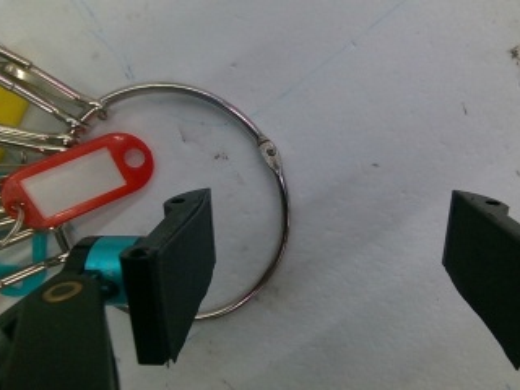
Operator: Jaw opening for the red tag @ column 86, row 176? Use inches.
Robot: 0.8 in
